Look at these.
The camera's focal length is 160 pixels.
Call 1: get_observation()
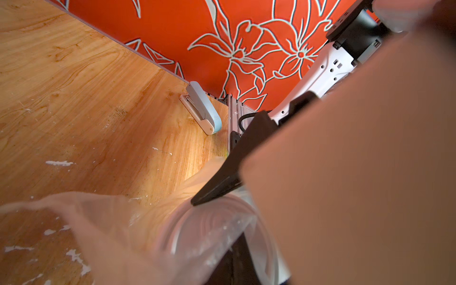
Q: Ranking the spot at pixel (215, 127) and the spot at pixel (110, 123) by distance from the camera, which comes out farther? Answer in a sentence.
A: The spot at pixel (215, 127) is farther.
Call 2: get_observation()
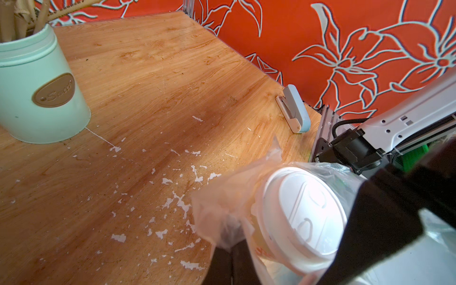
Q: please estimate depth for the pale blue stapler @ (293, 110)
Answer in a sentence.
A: It's 50.0 cm away.
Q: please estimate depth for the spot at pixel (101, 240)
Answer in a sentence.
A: Its depth is about 22.1 cm.
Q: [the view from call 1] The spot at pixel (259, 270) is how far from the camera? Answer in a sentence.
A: I'd estimate 8.9 cm.
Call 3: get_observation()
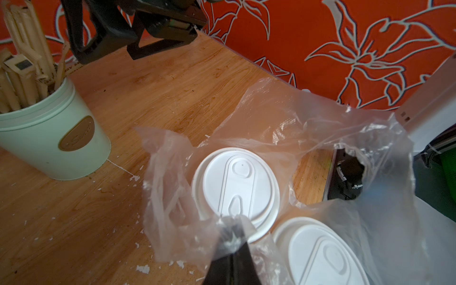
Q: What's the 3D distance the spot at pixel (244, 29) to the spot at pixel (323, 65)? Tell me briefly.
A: About 33.5 cm, straight-line.
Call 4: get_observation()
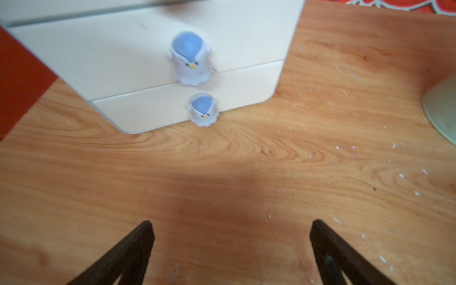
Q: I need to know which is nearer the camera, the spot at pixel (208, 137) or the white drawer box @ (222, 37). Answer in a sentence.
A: The white drawer box @ (222, 37) sits closer.
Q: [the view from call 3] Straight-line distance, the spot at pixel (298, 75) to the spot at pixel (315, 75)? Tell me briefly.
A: Roughly 6.1 cm in a straight line.
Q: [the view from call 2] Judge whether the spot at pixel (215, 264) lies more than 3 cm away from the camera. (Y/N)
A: Y
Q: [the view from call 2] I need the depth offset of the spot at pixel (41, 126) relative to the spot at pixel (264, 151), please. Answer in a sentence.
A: Depth difference is -17.7 cm.
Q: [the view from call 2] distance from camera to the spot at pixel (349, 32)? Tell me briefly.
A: Looks like 51.3 cm.
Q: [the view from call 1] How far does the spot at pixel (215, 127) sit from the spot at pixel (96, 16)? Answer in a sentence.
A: My estimate is 50.6 cm.
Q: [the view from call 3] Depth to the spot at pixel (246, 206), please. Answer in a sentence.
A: That's 13.1 cm.
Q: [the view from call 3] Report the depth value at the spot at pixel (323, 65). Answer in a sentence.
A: It's about 58.6 cm away.
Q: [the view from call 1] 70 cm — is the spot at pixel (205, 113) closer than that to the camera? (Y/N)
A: Y
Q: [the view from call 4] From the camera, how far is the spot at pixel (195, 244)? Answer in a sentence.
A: The spot at pixel (195, 244) sits about 13.3 cm away.
